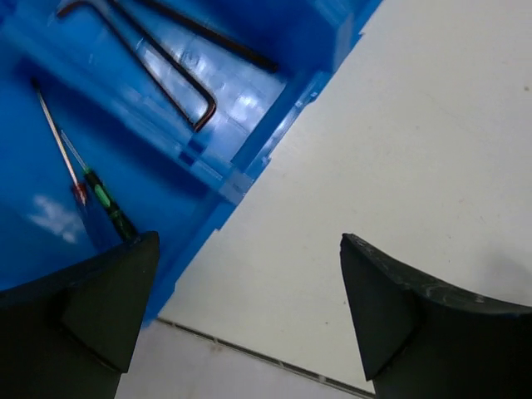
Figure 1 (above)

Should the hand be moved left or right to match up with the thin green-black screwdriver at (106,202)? left
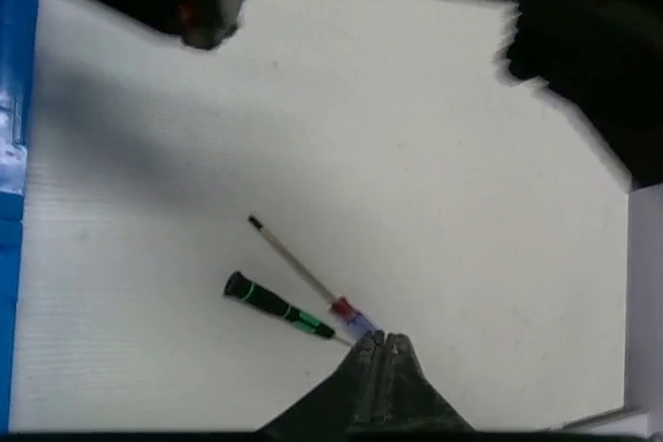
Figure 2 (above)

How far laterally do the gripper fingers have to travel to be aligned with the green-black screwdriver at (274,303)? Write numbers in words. nine centimetres left
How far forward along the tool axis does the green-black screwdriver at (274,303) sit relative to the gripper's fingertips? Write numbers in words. sixteen centimetres
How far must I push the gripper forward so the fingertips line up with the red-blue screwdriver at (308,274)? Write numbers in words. twenty centimetres
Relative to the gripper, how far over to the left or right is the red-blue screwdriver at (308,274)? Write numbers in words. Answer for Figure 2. seven centimetres left
